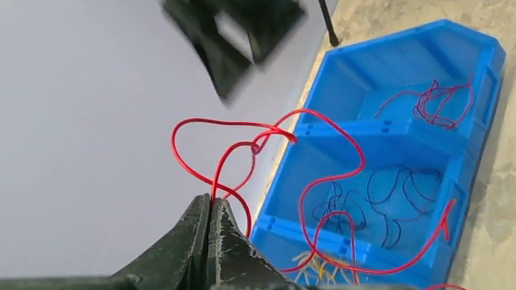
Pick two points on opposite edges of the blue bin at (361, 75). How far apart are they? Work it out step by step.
Actual size: about 25.2 cm
Edges: (324, 57), (497, 95)
Apparent size = sqrt((497 - 324)^2 + (95 - 57)^2) = 177 px
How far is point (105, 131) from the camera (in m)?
0.655
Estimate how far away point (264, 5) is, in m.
0.319
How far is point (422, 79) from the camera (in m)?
0.563
